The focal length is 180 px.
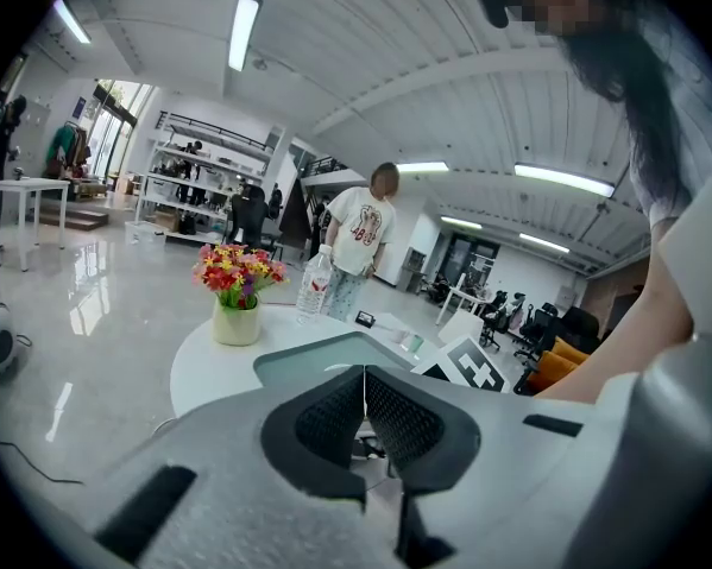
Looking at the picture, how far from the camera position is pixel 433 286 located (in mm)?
4895

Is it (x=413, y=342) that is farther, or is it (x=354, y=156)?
(x=354, y=156)

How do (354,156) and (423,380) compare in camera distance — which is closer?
(423,380)

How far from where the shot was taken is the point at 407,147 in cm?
269.2

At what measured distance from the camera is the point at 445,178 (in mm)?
3084

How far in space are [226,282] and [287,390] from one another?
0.260m

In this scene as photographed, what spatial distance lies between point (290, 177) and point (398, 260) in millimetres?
3847

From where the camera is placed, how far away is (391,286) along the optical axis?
517.6cm

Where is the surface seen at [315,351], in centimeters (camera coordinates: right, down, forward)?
(-9.3, 15.3, 39.6)

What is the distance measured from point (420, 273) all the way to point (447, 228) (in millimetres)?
1930

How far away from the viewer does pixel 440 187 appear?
3.645 meters

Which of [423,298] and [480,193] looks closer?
[480,193]

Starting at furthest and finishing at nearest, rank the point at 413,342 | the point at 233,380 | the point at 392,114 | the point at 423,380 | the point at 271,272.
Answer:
1. the point at 392,114
2. the point at 413,342
3. the point at 271,272
4. the point at 233,380
5. the point at 423,380

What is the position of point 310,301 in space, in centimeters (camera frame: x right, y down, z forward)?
(-12.0, 4.5, 47.2)

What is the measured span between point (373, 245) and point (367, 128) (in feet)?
8.763

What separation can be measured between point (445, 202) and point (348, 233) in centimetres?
460.1

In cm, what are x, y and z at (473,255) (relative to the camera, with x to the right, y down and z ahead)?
(394.5, -94.9, 531.8)

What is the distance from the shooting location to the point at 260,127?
9.920 feet

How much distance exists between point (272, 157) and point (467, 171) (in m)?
3.540

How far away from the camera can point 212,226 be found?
9.215ft

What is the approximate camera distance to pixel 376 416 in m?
0.091

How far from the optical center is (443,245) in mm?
5594

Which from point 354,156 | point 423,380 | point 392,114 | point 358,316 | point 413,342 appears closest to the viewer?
point 423,380
